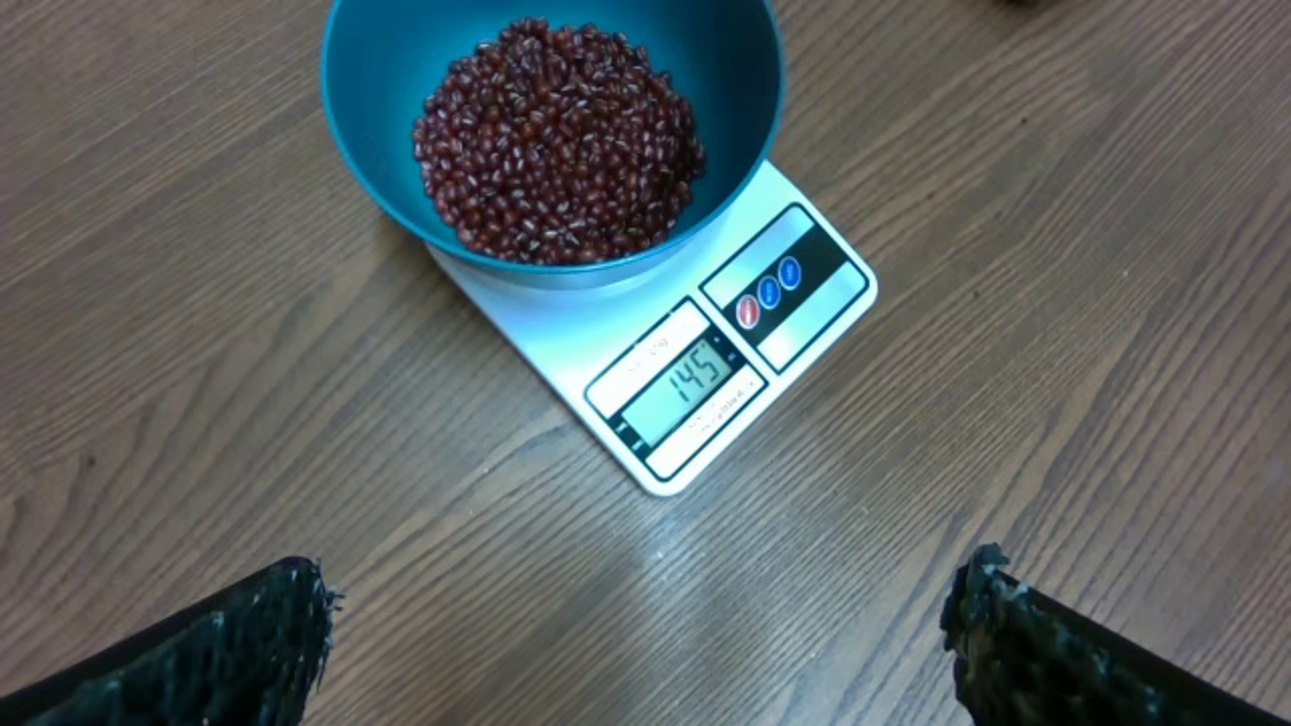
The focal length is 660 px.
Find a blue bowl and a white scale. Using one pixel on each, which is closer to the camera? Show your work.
Blue bowl: pixel (396, 39), depth ~ 26.5 cm
White scale: pixel (670, 351), depth ~ 29.7 cm
Depths: 26.5 < 29.7
Closer to the camera: blue bowl
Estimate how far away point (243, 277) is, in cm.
31.2
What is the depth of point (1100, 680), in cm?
6.7
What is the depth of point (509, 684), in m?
0.28
